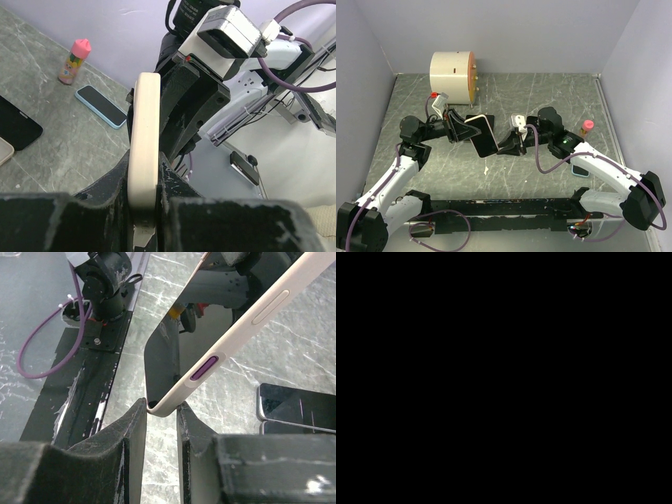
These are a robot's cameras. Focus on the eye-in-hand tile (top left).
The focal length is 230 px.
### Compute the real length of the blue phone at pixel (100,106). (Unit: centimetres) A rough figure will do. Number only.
15

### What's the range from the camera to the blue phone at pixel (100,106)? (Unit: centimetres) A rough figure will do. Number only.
63

